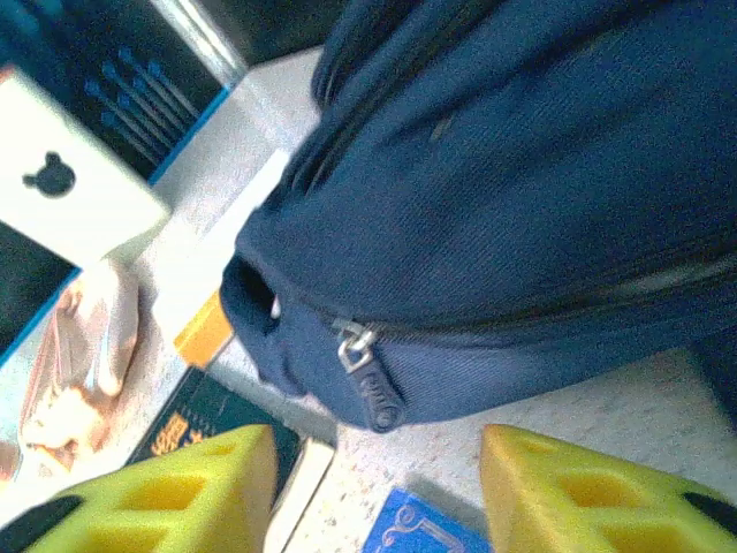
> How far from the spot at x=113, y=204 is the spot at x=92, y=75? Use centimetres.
About 27.0 cm, straight-line.
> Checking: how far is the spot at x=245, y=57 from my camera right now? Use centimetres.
75.8 cm, roughly.
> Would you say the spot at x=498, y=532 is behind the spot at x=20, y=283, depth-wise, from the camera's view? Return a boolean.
false
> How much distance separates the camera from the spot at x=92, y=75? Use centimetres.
The spot at x=92, y=75 sits about 63.8 cm away.
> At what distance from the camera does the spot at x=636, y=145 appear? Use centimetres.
Estimated at 9.0 cm.
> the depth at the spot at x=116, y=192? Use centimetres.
That's 50.3 cm.
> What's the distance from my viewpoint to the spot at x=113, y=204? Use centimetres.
It's roughly 50.5 cm from the lens.
